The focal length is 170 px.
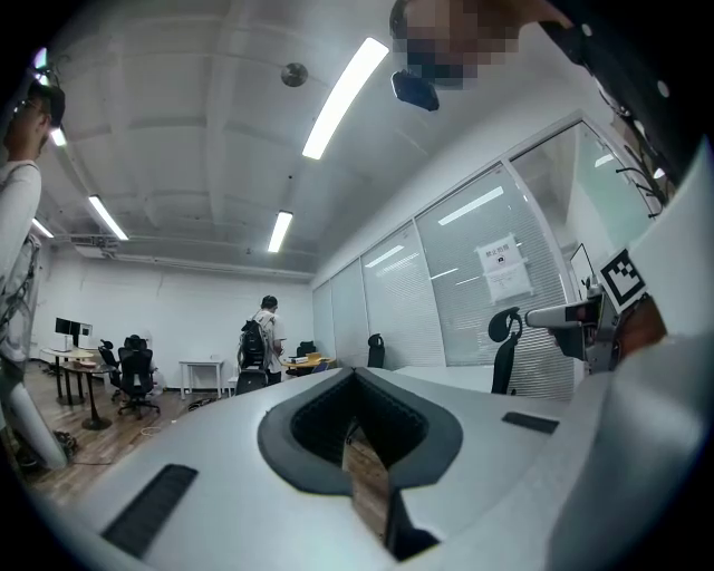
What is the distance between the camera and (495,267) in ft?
3.532

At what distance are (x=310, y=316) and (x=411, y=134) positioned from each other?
13.445ft

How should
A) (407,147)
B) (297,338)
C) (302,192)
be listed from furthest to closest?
(297,338)
(302,192)
(407,147)

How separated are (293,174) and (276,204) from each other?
80.7 centimetres

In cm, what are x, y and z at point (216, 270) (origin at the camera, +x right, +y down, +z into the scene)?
(-293.6, -31.7, 305.0)

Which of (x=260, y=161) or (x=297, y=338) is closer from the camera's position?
(x=260, y=161)

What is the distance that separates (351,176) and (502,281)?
2510 mm

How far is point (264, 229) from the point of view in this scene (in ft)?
11.487

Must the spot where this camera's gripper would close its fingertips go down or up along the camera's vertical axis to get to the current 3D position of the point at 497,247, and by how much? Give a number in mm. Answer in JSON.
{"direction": "up", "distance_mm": 353}

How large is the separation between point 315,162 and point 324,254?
1973mm

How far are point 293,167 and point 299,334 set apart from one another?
11.362 ft

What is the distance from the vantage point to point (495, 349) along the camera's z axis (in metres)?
1.018

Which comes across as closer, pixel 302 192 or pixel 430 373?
pixel 430 373

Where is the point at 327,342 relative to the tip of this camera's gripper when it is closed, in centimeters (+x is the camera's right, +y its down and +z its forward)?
(-54.5, 114.8, 325.6)

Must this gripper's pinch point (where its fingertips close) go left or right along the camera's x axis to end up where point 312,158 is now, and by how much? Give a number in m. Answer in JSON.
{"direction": "left", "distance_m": 0.586}

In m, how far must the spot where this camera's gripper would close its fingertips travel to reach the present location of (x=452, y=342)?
1.568

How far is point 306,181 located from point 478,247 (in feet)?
8.561

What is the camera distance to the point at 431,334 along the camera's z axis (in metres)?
1.522

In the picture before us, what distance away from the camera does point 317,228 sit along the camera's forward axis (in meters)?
3.637

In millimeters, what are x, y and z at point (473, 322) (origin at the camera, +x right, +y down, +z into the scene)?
(988, 311, 1198)

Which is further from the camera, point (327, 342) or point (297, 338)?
point (297, 338)

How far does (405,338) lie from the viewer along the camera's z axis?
1774 mm

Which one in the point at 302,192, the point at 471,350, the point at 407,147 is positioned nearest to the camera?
the point at 471,350

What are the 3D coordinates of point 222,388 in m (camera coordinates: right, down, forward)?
(-2.649, 2.106, 2.583)

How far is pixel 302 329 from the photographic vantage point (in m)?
3.968

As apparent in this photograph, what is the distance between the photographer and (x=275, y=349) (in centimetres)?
148.8

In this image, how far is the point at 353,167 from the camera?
228.8 cm
